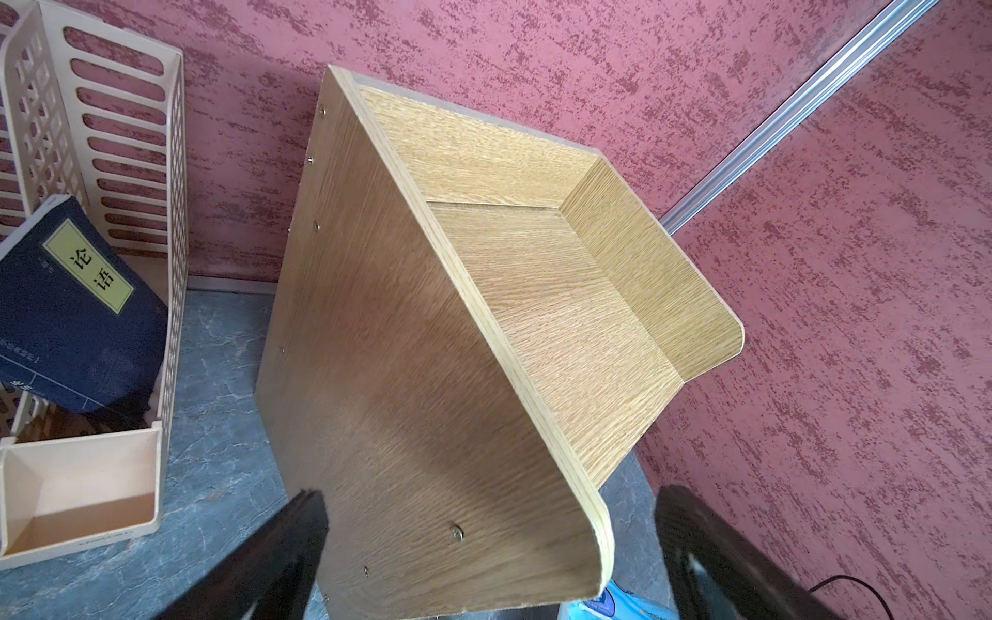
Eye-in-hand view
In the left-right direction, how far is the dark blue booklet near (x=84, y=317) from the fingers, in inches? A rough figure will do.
Looks like 14 in left.
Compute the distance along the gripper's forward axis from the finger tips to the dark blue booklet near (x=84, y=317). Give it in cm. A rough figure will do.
21 cm from the fingertips.
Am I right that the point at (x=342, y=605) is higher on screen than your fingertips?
No.
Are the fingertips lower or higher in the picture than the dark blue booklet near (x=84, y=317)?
In the picture, the fingertips appear lower than the dark blue booklet near (x=84, y=317).
